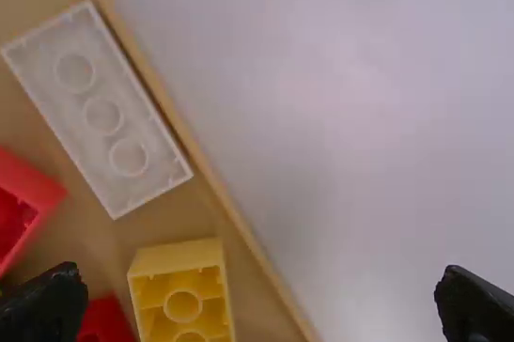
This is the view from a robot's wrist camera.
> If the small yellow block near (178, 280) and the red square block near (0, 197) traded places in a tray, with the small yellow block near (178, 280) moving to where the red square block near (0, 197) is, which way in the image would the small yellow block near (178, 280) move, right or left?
Left.
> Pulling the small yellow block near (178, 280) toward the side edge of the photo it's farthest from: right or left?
Right.
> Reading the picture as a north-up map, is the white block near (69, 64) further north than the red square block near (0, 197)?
Yes.
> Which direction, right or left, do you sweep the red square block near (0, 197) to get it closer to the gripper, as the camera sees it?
Right.
